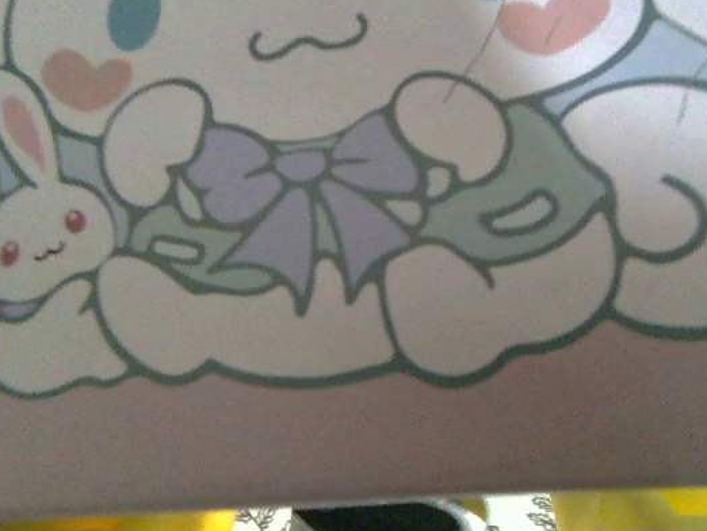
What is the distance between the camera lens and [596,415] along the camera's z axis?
0.05 meters

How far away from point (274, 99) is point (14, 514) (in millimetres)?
50

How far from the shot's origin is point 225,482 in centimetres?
5.4

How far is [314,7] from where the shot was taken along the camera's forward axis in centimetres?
5.2

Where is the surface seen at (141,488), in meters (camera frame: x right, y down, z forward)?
(-0.021, 0.022, 0.054)

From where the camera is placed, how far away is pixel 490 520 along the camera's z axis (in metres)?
0.11

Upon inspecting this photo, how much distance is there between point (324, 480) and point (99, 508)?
0.077 ft

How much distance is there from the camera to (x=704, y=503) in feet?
0.21

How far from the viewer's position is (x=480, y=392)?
5.0cm

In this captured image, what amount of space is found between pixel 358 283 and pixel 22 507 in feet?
0.13

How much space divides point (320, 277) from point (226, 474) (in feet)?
0.07

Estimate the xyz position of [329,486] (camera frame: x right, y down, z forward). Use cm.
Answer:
(-0.2, 2.1, 5.2)

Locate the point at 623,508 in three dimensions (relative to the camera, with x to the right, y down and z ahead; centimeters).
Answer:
(3.3, 3.0, 6.2)

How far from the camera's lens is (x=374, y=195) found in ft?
0.17

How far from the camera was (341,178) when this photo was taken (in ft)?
0.17

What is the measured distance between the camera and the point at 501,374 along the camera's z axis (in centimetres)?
4.9

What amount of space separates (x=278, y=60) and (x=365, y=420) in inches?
1.45
